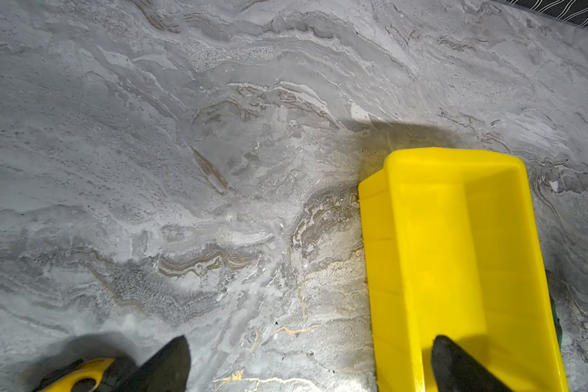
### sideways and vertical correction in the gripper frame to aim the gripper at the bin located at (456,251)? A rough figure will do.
7 in to the right / 4 in down

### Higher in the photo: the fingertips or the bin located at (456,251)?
the bin located at (456,251)

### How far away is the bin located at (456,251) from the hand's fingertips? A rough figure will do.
11 in

